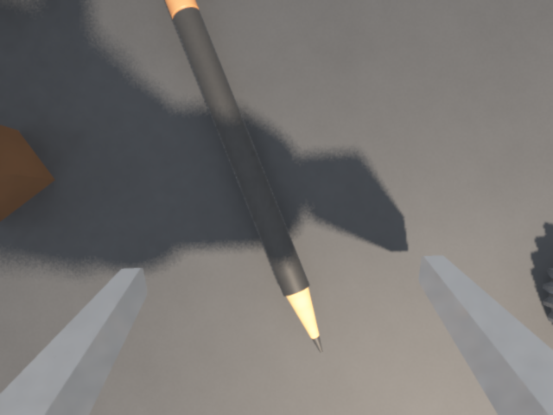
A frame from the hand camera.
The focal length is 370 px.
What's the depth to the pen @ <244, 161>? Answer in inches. 5.1 inches
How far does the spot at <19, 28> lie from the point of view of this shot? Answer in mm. 141 millimeters
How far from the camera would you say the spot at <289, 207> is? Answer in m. 0.139 meters
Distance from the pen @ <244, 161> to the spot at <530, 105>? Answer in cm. 10.8 centimeters
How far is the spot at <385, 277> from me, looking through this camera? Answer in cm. 13.9 centimeters
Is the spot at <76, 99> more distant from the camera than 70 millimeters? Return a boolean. true
